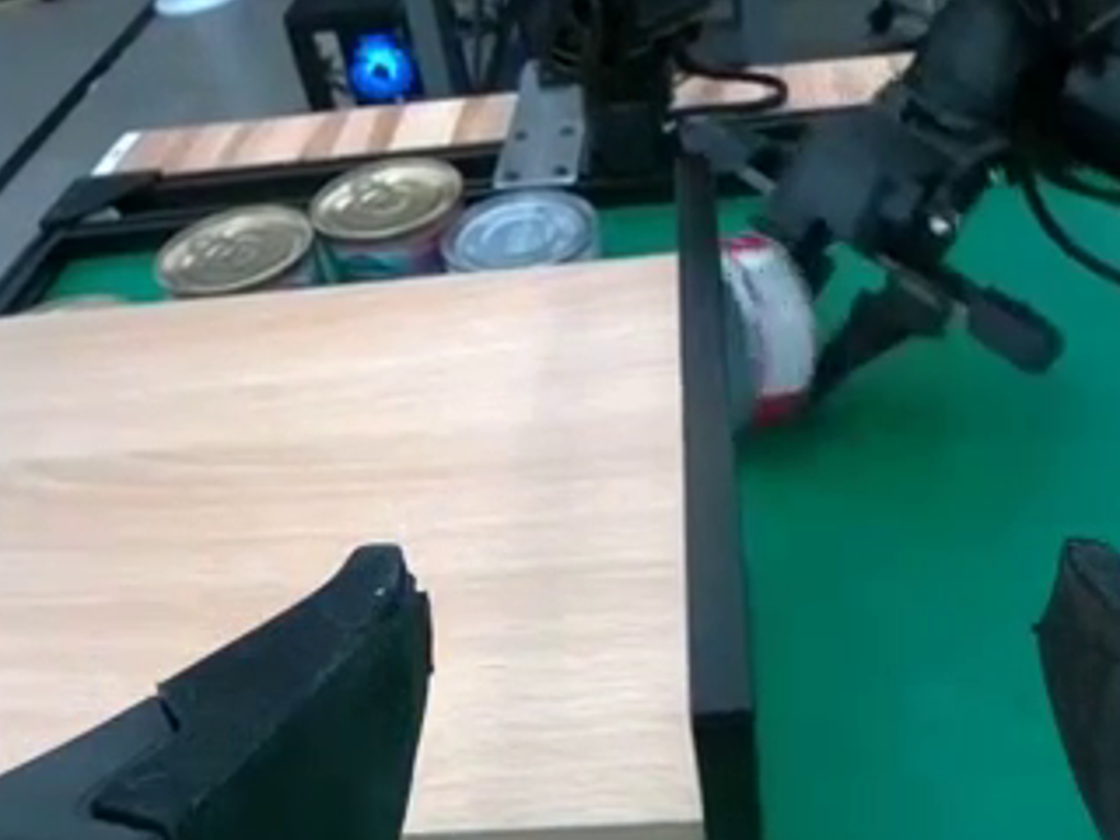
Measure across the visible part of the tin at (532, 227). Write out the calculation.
Actual size: about 8.3 cm
Edges: (444, 236), (598, 222)
Size in pixels = sqrt((598 - 444)^2 + (236 - 222)^2) = 155 px
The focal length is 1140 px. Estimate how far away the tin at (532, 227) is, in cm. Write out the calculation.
Distance from the camera = focal length * actual size / size in pixels = 1140 * 8.3 / 155 = 61.0 cm
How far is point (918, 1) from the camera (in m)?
2.878
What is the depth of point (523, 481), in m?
0.281
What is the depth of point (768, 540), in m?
0.463
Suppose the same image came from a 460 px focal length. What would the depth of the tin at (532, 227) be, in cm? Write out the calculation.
Distance from the camera = focal length * actual size / size in pixels = 460 * 8.3 / 155 = 24.6 cm
